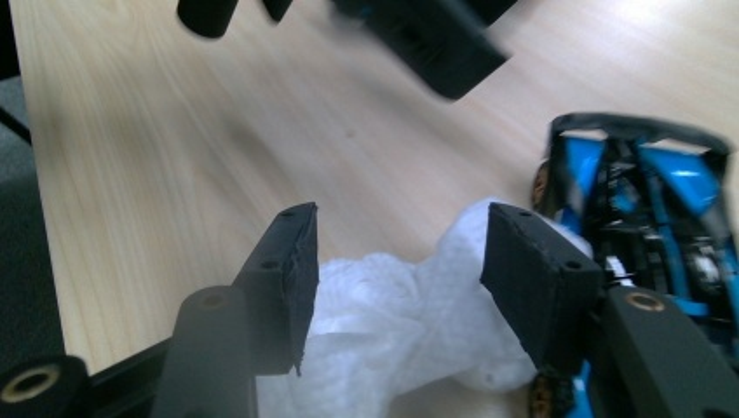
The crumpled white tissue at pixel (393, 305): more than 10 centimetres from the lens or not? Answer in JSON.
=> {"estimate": true}
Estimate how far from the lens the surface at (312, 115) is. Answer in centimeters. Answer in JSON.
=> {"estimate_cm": 22.0}
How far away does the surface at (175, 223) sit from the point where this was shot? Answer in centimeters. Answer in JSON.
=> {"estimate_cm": 17.8}
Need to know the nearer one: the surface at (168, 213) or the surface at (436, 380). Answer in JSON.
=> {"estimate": "surface at (436, 380)"}
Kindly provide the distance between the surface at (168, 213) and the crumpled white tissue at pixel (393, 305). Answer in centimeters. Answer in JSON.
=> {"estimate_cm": 11.9}
